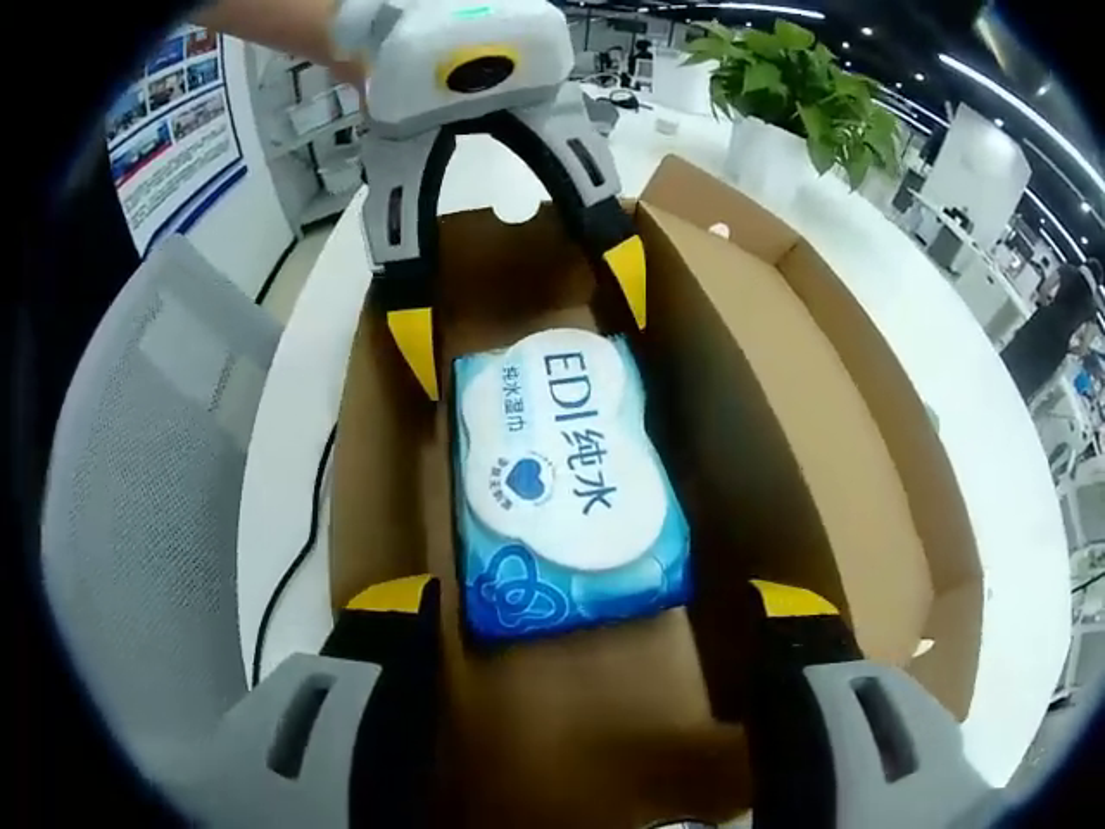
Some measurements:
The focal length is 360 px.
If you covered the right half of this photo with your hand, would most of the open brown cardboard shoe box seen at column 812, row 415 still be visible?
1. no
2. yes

1

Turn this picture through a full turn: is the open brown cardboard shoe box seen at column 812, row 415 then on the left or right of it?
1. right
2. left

1

